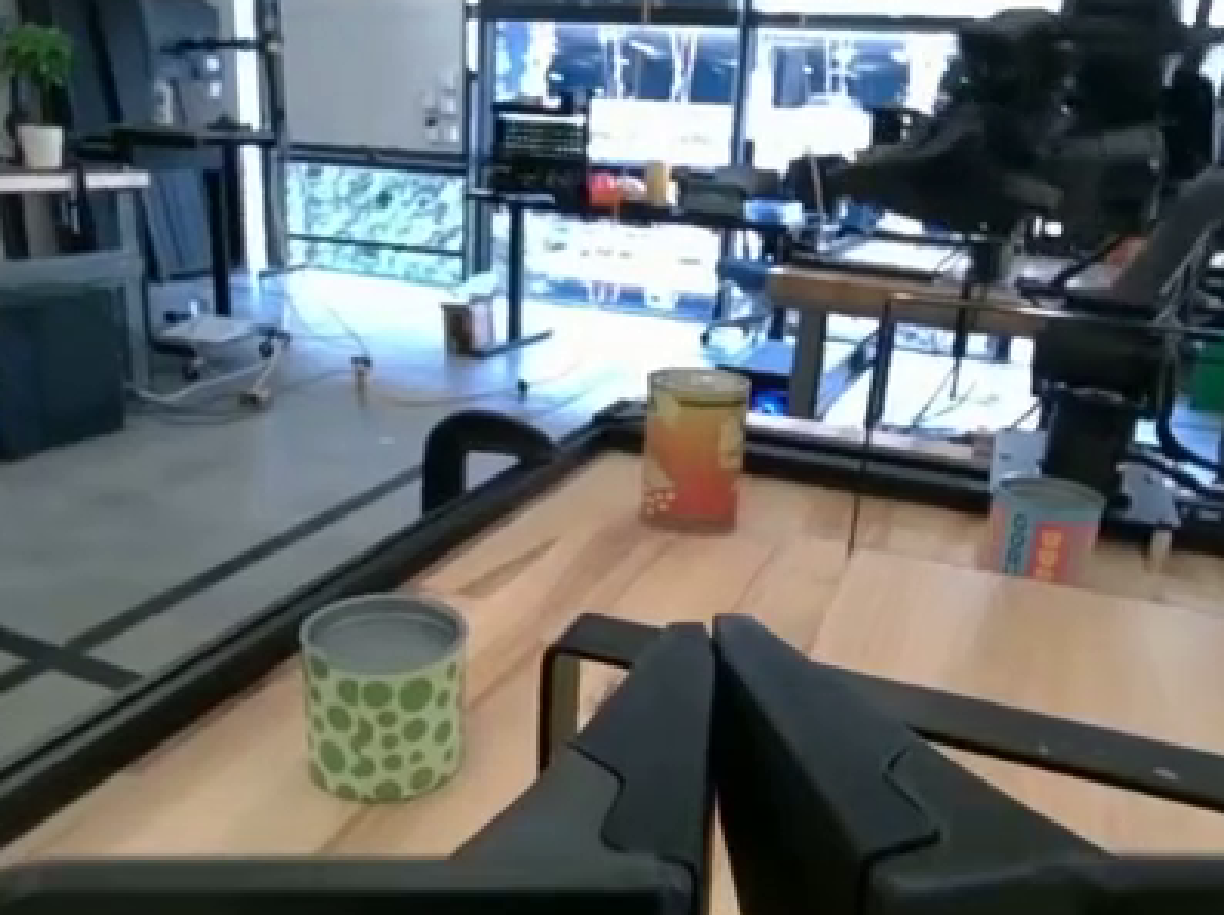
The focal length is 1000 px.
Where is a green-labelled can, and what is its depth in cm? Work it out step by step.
Location: (380, 642)
Opposite edges: (382, 596), (382, 799)
Apparent size = 799 - 596 = 203 px
True size ≈ 8.0 cm
Distance from the camera = focal length × true size / apparent size = 1000 × 8.0 / 203 = 39.4 cm
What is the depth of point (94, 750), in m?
0.38
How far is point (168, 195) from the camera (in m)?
4.00
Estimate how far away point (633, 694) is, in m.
0.08
